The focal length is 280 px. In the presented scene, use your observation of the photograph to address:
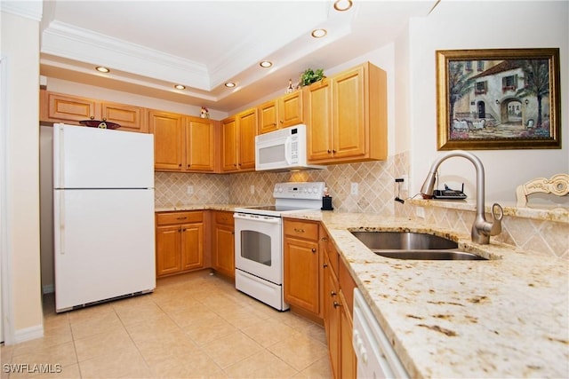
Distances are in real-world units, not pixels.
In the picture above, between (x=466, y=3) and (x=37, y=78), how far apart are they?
10.5 ft

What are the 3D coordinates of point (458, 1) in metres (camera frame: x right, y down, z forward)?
(1.26, -1.37, 2.03)

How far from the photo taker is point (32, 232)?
2053 millimetres

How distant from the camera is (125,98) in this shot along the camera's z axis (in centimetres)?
347

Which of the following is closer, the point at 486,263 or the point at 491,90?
the point at 486,263

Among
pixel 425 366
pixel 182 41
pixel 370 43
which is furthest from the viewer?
pixel 182 41

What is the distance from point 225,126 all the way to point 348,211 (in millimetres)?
2134

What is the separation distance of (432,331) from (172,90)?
12.1 ft

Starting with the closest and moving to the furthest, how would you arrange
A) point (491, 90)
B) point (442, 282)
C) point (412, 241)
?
point (442, 282), point (412, 241), point (491, 90)

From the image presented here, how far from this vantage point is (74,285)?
245 cm

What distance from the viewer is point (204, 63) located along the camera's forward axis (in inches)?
131

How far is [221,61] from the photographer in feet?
10.5

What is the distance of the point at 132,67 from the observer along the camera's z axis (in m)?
2.97

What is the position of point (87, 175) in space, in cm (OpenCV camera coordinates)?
(-178, -13, 252)

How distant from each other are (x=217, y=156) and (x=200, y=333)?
7.73ft

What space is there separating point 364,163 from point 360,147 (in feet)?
1.17

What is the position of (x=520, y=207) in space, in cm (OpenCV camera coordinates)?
(95, 7, 112)

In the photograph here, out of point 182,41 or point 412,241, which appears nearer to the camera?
point 412,241

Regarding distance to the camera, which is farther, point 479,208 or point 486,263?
point 479,208

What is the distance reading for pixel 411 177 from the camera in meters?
2.08

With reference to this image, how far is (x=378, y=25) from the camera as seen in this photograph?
6.88 ft

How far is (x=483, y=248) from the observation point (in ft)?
3.65

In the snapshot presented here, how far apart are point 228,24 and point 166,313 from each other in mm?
2645
